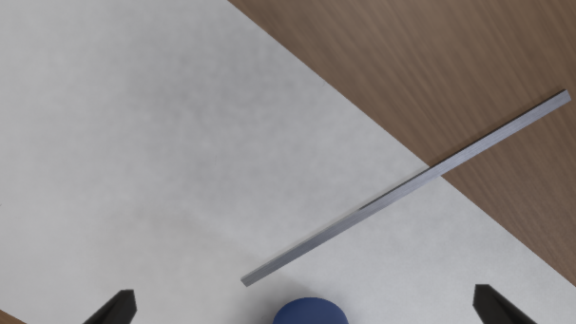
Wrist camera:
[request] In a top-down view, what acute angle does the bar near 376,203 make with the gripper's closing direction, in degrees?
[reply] 33 degrees
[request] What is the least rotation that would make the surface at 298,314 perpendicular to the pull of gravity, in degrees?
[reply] 82 degrees
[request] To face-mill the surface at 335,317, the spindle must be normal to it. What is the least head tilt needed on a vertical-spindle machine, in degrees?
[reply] 82 degrees
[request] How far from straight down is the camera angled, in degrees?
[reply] 21 degrees
